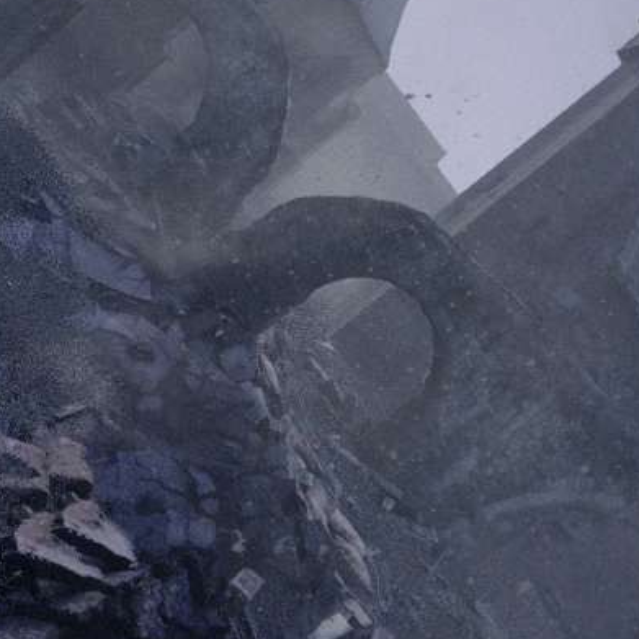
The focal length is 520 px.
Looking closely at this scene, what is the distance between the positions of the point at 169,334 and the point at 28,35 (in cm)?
403

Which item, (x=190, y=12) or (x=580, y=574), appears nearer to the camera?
(x=190, y=12)

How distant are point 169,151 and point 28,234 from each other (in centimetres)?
400

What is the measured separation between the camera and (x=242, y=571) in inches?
193

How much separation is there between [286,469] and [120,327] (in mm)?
2502

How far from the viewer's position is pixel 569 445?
9.52 metres

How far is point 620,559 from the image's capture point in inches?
612

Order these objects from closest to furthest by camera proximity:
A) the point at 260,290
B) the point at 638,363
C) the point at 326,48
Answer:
the point at 260,290 < the point at 638,363 < the point at 326,48

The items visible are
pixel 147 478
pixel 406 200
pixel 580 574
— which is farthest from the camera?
pixel 406 200

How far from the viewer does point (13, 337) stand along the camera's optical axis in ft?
15.3

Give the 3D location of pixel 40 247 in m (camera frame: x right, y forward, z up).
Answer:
(-2.91, 6.04, 0.82)

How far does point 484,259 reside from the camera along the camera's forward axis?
14.9 meters

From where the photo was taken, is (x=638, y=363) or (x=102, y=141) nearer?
(x=102, y=141)

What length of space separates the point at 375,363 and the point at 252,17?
996 cm

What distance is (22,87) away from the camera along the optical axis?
29.3 feet

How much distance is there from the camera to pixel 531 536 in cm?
1369

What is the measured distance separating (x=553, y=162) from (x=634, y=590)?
12.7 meters

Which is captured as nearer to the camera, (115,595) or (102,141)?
(115,595)

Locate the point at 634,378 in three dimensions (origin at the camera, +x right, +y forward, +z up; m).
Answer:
(8.75, 13.59, -1.62)

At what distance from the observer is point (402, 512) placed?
9.61 meters

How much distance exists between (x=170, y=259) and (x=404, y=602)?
622 centimetres

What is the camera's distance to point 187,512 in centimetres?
493

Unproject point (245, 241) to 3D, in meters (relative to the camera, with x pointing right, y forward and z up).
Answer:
(-1.14, 8.73, 1.33)
